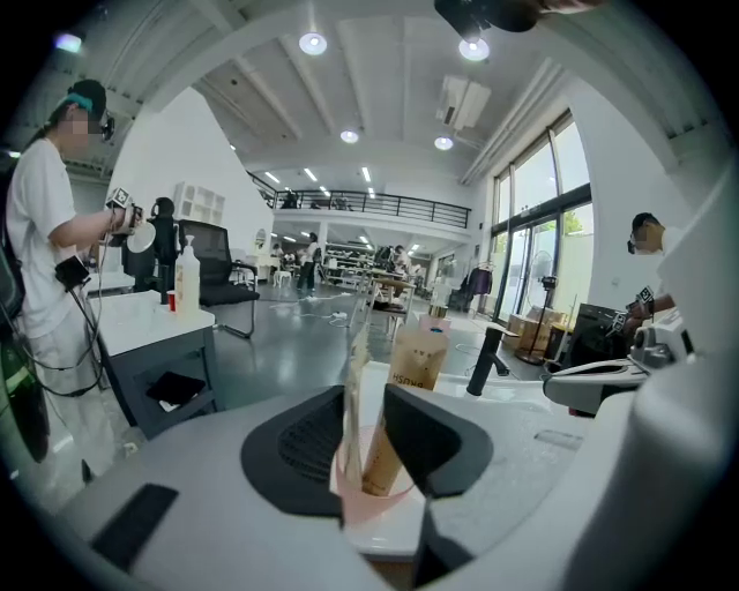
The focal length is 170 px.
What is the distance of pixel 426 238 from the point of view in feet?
19.149

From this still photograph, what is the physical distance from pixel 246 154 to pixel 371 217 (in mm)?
5983

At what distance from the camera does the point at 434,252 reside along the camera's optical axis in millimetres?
6528

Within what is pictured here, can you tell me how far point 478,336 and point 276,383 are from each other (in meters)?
2.912

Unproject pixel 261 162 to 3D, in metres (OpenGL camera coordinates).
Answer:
(-4.239, 5.365, -5.293)

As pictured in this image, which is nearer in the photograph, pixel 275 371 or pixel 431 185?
pixel 275 371

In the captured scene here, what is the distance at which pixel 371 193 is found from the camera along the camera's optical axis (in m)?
5.589

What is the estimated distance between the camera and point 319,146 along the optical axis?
16.648 ft

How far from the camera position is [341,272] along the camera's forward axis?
238.29 inches

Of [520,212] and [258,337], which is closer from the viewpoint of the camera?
[258,337]

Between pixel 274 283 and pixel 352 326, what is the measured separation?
3.158 meters

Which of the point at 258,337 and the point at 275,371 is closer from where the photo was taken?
the point at 275,371

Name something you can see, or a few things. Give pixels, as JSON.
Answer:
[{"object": "thin pale toothbrush", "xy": [356, 375]}, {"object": "pink cup", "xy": [378, 503]}, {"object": "brown toothbrush box", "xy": [412, 367]}]

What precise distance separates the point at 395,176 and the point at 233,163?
484.4cm

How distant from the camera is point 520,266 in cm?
314.0

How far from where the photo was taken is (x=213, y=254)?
118.2cm

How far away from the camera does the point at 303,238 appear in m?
6.337

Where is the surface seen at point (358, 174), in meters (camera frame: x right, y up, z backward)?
(-0.346, 4.507, -5.692)
